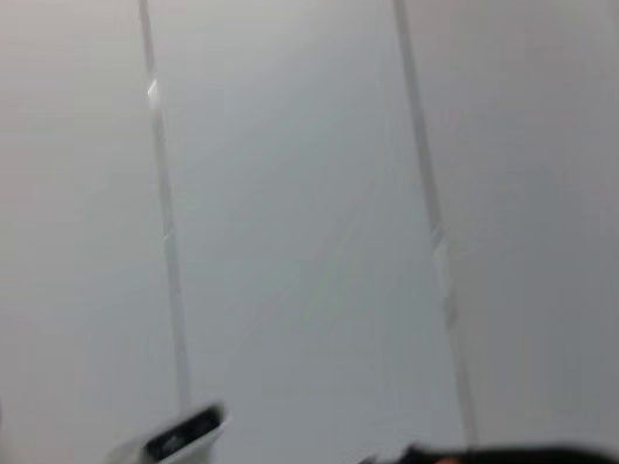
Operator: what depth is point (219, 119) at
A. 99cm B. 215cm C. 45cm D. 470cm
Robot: A. 99cm
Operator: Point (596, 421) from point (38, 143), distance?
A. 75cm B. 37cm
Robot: A. 75cm
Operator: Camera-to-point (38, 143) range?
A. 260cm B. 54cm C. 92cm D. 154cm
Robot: C. 92cm
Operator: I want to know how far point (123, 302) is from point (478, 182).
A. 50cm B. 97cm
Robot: A. 50cm
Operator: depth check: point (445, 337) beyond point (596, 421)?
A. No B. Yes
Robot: B. Yes
